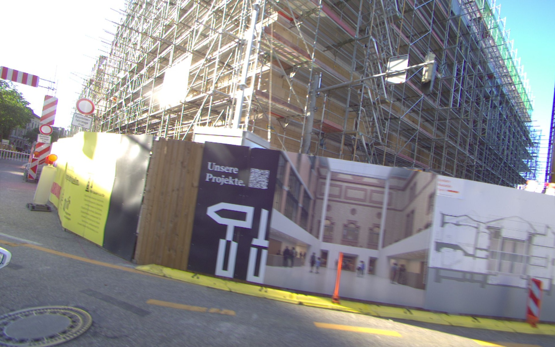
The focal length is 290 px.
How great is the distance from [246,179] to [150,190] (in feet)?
5.22

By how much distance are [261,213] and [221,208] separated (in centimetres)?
62

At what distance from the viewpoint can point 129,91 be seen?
23.4 m

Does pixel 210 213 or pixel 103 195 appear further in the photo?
pixel 103 195

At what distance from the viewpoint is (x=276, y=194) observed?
172 inches

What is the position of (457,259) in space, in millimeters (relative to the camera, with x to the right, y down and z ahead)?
(2711, 1135, 4320)

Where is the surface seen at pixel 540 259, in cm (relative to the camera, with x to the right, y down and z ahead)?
(419, 120, 457)

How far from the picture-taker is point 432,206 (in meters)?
4.35

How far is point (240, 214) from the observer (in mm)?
4360

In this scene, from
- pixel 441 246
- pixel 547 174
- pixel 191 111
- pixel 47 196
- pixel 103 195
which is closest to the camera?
pixel 441 246

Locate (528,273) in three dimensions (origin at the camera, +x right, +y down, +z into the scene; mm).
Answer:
(3985, 1409, 4548)

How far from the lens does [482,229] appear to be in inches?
174

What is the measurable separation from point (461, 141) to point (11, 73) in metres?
33.4

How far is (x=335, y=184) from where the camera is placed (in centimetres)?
432

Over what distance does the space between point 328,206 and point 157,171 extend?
109 inches

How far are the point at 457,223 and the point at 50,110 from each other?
1986 centimetres

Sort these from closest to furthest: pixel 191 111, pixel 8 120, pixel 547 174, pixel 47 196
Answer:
pixel 47 196 → pixel 191 111 → pixel 547 174 → pixel 8 120

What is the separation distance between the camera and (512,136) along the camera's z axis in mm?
32359

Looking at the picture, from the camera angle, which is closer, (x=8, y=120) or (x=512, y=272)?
(x=512, y=272)

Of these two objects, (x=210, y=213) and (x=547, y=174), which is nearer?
(x=210, y=213)

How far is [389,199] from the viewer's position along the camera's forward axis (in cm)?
432

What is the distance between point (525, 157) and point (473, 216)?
1730 inches

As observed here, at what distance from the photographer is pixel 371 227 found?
4.29 meters
